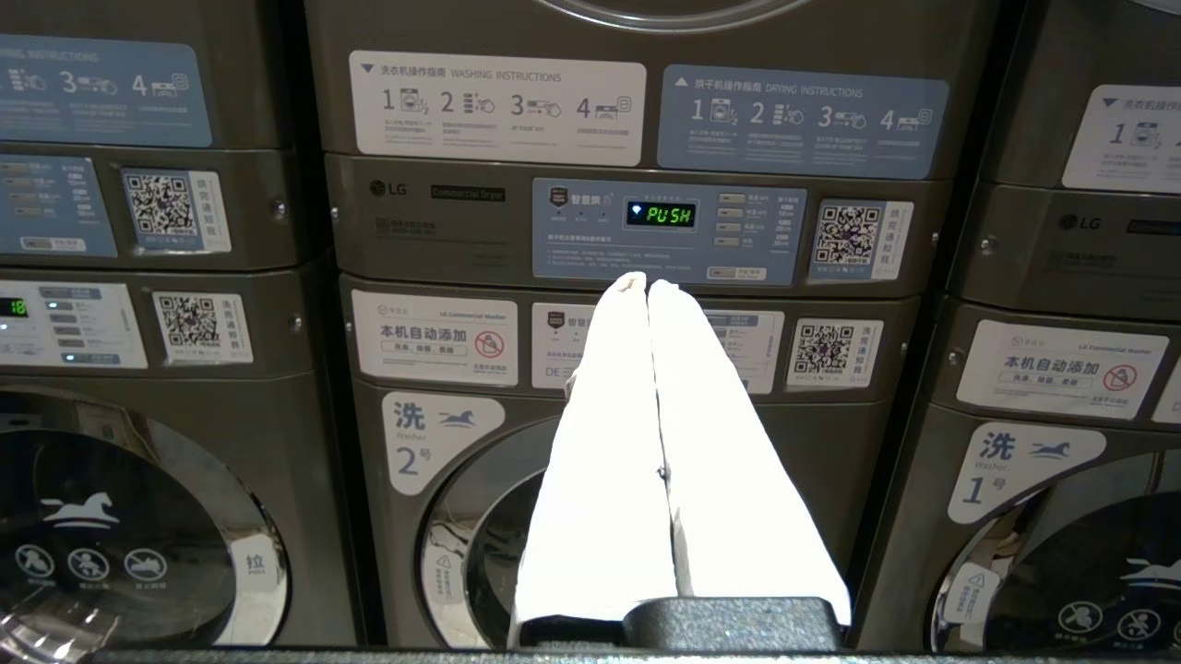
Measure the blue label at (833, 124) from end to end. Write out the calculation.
Real size ≈ 28.0 cm
Edge pixels: (661, 115), (938, 131)
Apparent size = √((938 - 661)² + (131 - 115)²) = 277 px
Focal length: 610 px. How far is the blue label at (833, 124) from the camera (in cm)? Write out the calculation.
Distance = focal length × real size / apparent size = 610 × 28.0 / 277 = 61.7 cm
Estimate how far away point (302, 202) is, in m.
0.677
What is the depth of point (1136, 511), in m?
0.754
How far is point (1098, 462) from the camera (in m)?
0.721
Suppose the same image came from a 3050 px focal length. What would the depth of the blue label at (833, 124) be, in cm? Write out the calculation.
Distance = focal length × real size / apparent size = 3050 × 28.0 / 277 = 308.3 cm
